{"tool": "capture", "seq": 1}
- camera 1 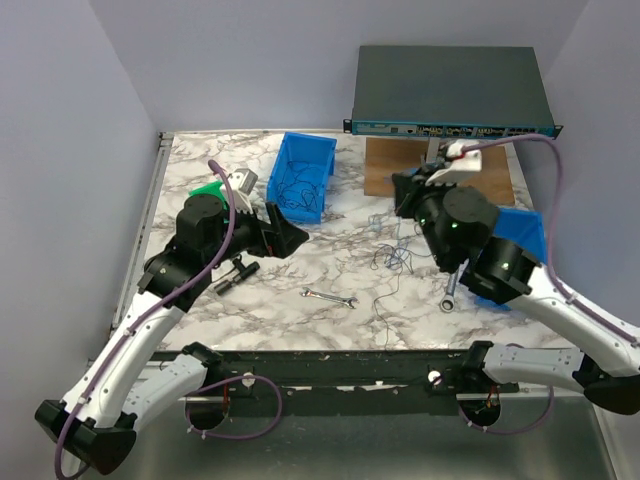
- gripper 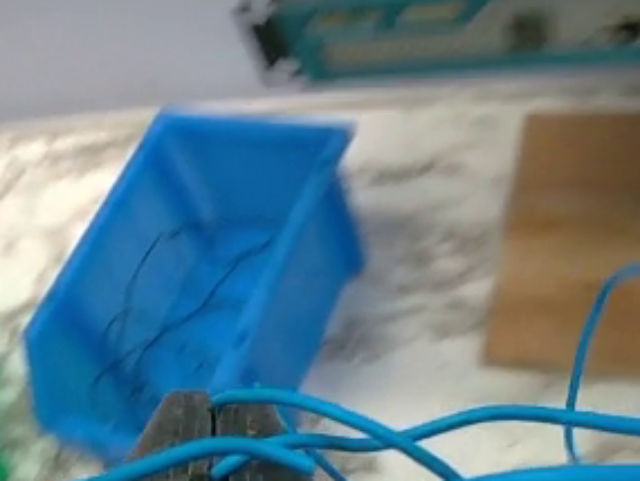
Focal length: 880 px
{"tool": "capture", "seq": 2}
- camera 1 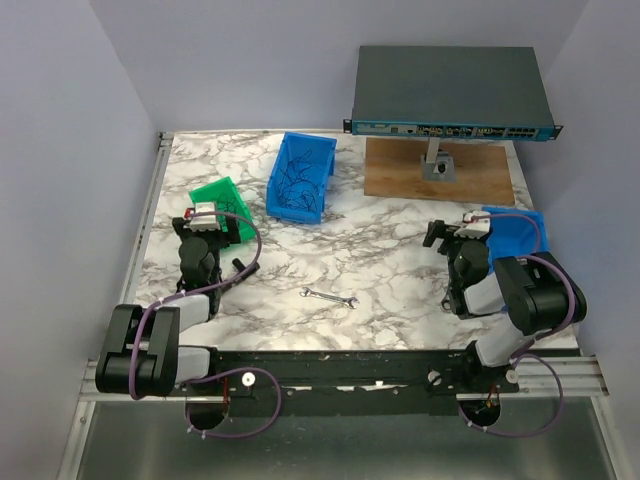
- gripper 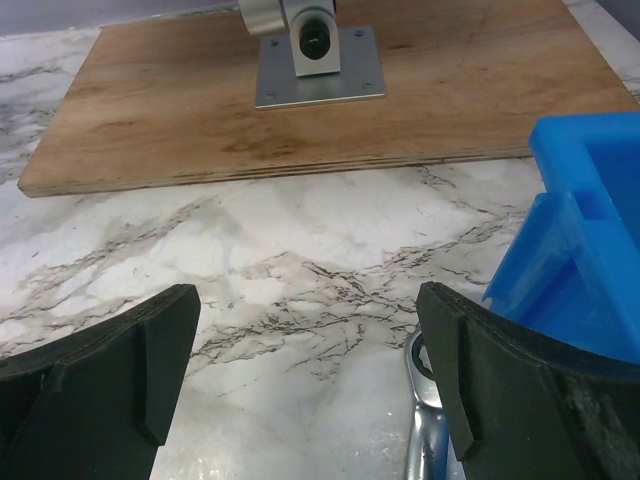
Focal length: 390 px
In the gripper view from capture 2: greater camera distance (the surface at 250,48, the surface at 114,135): surface at 250,48
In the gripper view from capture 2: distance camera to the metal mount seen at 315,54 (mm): 279
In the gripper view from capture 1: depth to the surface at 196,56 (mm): 780
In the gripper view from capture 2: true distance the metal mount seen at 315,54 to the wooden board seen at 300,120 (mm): 47
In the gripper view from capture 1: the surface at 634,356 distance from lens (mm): 545
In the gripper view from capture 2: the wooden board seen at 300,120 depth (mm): 290
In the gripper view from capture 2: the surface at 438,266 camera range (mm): 227
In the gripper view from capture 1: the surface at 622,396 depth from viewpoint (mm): 542
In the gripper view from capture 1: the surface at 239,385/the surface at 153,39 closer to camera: surface at 239,385
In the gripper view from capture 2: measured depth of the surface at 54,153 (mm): 295
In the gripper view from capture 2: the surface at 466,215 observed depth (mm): 244
